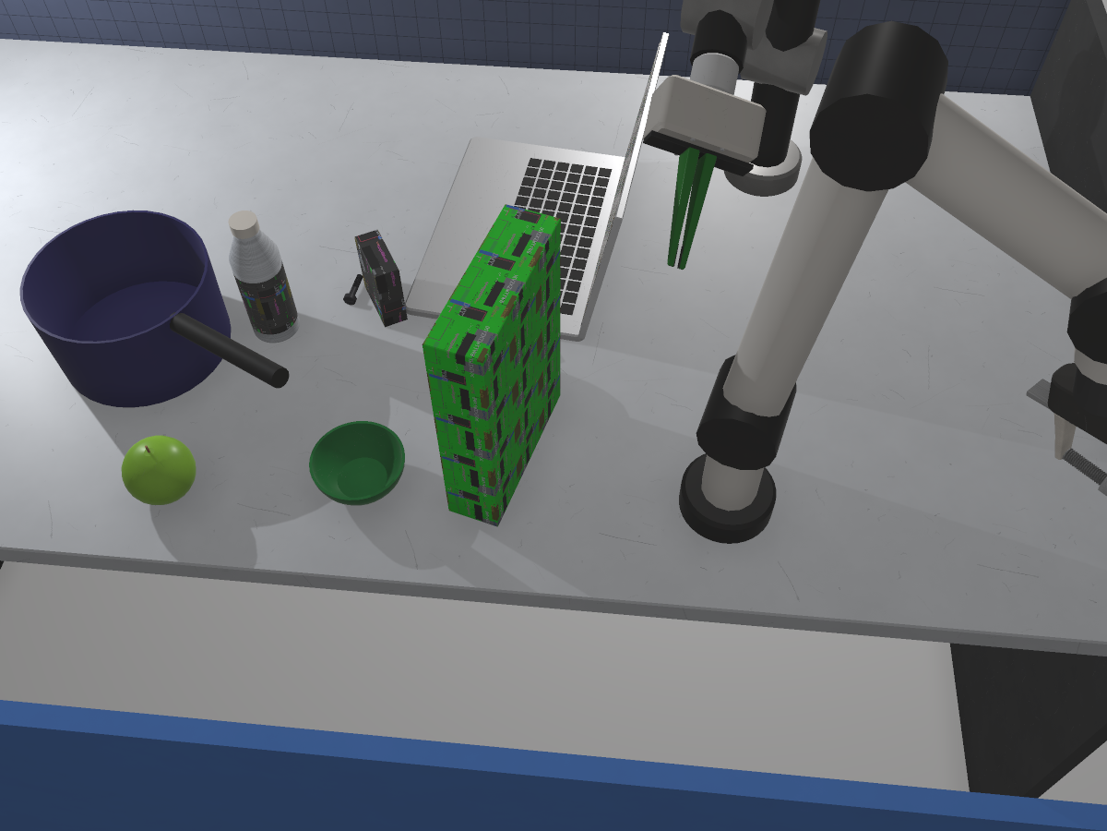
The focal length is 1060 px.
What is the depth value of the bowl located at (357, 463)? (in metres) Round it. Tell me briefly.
Its depth is about 1.1 m.

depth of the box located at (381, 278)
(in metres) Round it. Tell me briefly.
Depth: 1.2 m.

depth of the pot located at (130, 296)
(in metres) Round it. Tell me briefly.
Depth: 1.3 m.

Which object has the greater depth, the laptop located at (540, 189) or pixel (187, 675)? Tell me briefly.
My answer is pixel (187, 675).

